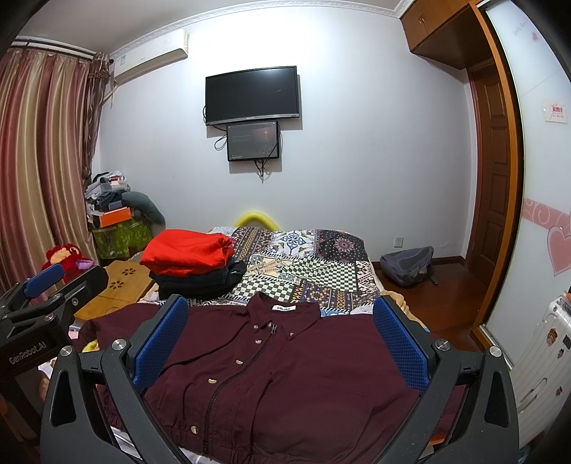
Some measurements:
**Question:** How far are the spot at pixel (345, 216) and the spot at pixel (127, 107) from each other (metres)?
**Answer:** 2.25 m

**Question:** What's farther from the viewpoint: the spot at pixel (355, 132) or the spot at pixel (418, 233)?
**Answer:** The spot at pixel (418, 233)

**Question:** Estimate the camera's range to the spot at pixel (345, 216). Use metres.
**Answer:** 1.69 m

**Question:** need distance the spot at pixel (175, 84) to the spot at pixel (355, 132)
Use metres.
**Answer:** 1.55 m

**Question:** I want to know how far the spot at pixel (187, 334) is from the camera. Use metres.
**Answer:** 0.43 m

